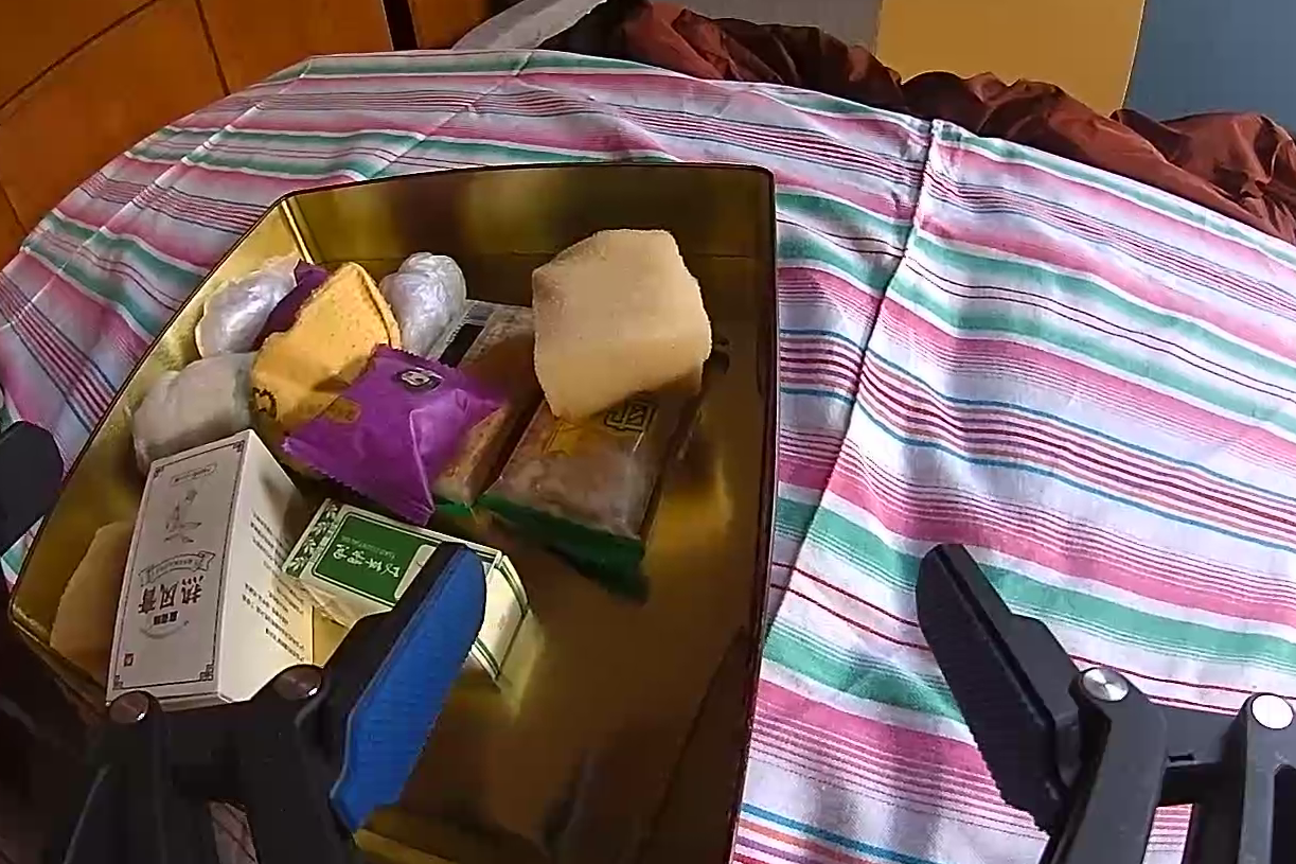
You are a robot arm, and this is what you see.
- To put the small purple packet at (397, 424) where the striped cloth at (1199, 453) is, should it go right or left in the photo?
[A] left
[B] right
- [B]
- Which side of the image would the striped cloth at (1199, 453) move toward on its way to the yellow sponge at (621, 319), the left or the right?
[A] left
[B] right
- [A]
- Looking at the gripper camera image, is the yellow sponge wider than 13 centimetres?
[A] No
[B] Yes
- [A]
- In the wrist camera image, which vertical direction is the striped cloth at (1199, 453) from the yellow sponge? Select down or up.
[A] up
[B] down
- [B]
